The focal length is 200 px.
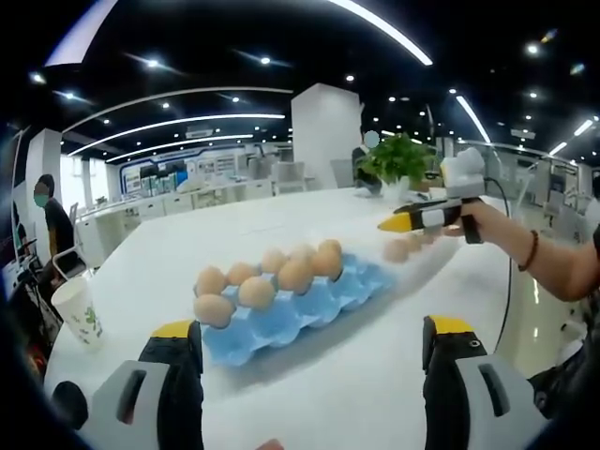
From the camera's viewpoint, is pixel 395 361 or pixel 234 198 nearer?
pixel 395 361

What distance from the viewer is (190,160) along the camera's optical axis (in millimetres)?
4592

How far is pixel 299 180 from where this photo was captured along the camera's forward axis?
3.220 m

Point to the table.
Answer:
(356, 394)

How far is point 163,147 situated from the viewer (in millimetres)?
4245

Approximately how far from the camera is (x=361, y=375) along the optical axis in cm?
13.6

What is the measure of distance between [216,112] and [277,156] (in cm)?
215.9

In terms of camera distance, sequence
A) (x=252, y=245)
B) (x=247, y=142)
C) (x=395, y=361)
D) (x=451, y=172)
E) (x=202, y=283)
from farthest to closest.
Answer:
(x=247, y=142)
(x=252, y=245)
(x=451, y=172)
(x=202, y=283)
(x=395, y=361)

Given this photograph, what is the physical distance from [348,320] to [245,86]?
4363 millimetres

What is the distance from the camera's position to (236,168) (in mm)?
5213

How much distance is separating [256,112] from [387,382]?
17.404ft

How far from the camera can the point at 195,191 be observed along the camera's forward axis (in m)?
2.374

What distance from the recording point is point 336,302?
0.201 meters

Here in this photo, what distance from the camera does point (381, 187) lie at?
3.382 ft

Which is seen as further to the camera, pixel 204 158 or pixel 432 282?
pixel 204 158

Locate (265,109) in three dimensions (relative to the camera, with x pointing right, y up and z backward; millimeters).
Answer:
(-1085, 3012, -4297)

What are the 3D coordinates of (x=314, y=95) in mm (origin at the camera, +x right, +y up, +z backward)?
(111, 2568, -3214)

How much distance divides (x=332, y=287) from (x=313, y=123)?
3850 millimetres
